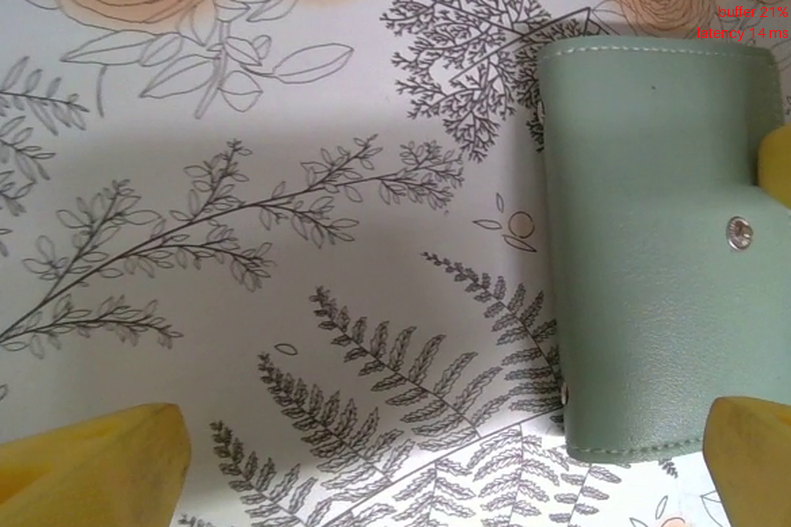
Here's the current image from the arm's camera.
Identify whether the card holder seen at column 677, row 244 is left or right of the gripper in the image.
right
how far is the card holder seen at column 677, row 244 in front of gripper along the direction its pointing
0.049 m
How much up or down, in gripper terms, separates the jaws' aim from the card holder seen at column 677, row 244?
0.011 m up
